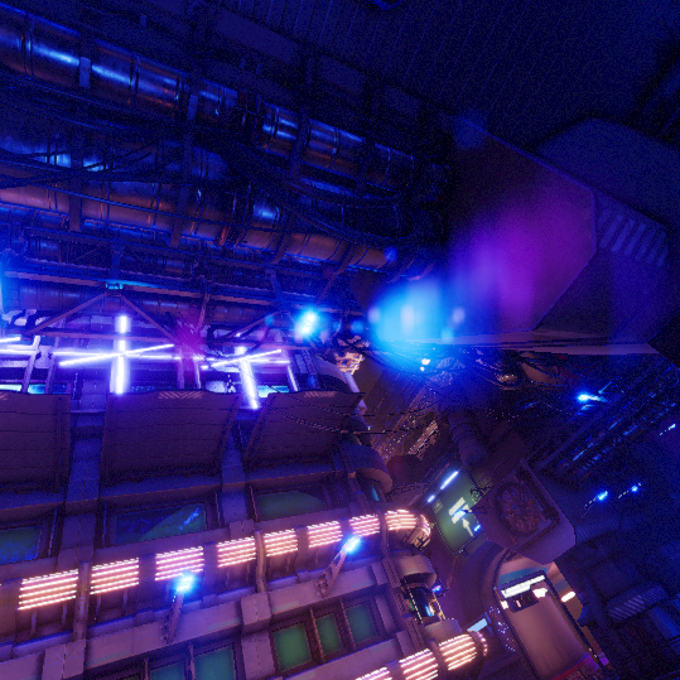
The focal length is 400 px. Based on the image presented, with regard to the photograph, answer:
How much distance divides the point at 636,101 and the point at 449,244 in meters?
7.65

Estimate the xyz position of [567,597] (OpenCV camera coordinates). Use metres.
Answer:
(41.86, 47.21, 75.39)

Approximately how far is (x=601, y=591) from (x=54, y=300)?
36.3 metres

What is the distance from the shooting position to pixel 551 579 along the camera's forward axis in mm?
74179

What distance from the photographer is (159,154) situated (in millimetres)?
6652

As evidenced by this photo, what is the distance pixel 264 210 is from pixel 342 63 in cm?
342

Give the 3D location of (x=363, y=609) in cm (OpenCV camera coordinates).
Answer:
(89, 985, 1513)

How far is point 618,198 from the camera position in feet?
29.4

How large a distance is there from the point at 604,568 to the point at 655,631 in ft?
12.9

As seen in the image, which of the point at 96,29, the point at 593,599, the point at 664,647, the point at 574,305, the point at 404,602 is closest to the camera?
the point at 96,29

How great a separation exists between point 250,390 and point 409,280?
11.5 metres

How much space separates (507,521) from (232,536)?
80.9 feet

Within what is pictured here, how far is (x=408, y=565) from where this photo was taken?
1636 centimetres

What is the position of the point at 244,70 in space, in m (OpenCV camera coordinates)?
(-1.80, -5.09, 7.45)

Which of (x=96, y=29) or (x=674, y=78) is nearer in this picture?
(x=96, y=29)

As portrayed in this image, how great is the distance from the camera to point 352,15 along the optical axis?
7671 mm

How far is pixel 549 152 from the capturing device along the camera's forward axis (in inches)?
424

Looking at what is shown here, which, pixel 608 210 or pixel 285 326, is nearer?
pixel 608 210

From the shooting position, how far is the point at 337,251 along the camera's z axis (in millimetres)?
8775

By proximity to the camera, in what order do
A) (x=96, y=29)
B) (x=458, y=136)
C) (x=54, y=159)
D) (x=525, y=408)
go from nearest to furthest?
(x=96, y=29)
(x=54, y=159)
(x=458, y=136)
(x=525, y=408)

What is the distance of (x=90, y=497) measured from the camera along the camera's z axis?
13.7 metres

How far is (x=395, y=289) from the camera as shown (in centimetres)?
1129

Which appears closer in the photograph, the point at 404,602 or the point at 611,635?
the point at 404,602
